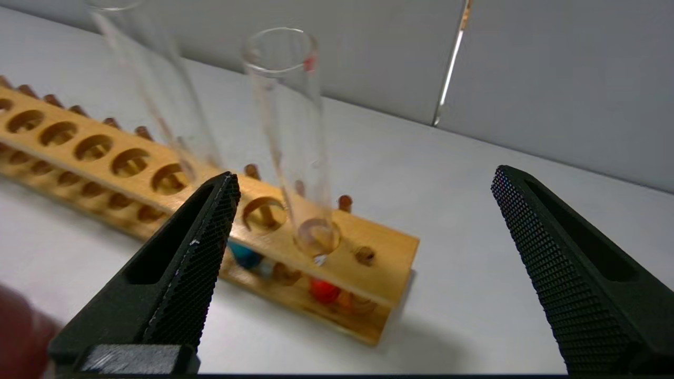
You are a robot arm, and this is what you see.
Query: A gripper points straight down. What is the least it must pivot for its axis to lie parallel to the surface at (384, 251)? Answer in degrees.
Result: 86 degrees.
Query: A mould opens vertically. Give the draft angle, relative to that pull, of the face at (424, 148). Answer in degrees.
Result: 90 degrees.
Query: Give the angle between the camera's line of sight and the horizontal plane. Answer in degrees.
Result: 51 degrees.
